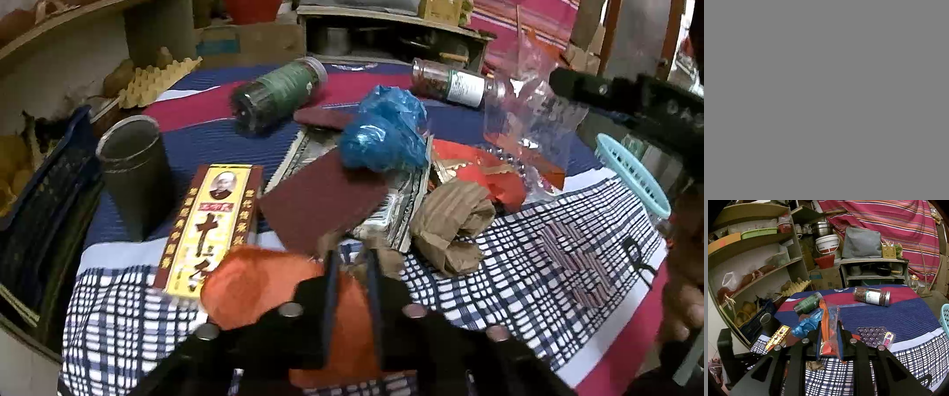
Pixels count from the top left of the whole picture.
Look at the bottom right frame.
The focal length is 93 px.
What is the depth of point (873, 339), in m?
0.208
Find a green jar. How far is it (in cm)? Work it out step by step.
Location: (808, 305)
Edge pixels: (795, 312), (822, 296)
Size in pixels = √((822 - 795)² + (312 - 296)²) = 31 px
Real size ≈ 13.0 cm
Distance from the camera = focal length · real size / size in pixels = 93 · 13.0 / 31 = 39.0 cm
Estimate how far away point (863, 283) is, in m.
1.073
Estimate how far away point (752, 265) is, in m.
0.507
